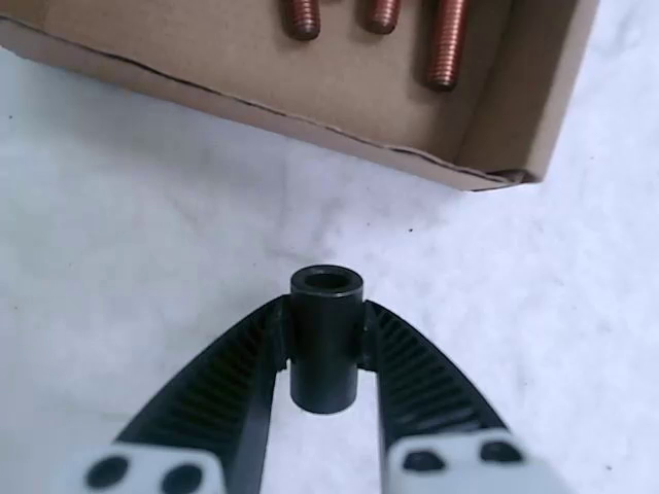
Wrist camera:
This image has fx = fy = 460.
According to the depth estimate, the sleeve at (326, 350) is 125 millimeters from the camera.
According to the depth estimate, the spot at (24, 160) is 144 millimeters from the camera.
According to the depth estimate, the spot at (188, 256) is 150 millimeters from the camera.
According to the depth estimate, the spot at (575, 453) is 162 millimeters from the camera.
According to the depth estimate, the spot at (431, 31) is 156 millimeters from the camera.
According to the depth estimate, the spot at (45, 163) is 145 millimeters from the camera.
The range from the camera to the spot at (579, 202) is 160 millimeters.
